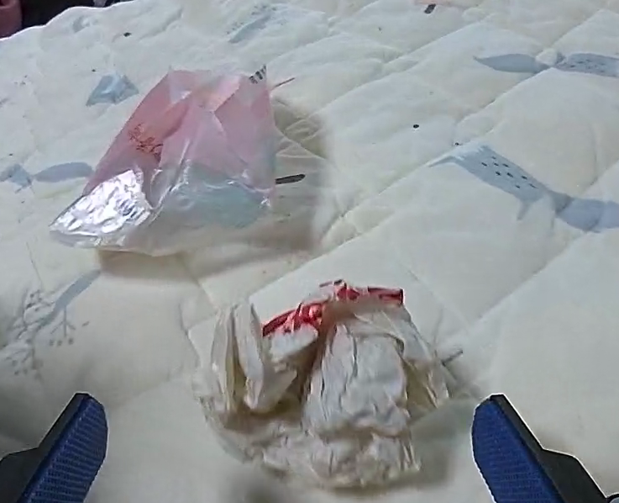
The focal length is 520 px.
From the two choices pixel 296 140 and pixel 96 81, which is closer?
pixel 296 140

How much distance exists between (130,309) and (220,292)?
39 mm

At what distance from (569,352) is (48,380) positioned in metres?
0.196

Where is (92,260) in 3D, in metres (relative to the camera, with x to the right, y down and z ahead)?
(-0.101, 0.004, 0.227)

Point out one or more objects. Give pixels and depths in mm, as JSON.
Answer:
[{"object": "plastic bag", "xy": [184, 163], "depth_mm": 189}, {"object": "crumpled wrapper", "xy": [335, 382], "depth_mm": 114}]

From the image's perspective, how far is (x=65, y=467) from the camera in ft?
0.292

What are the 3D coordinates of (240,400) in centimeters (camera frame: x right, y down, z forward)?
(-1.7, 3.7, 12.3)

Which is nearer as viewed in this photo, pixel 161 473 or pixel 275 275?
pixel 161 473

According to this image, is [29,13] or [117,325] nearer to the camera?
[117,325]

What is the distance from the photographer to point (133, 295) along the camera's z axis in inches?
8.18

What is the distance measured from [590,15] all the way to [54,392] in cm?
36.7

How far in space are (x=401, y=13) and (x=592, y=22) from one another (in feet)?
0.427

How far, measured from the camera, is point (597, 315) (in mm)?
157

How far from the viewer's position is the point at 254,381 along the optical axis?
11.7 centimetres

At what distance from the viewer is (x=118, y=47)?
398mm

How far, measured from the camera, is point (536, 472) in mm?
84

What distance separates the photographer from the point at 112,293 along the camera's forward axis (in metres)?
0.211

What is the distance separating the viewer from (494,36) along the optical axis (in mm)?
284
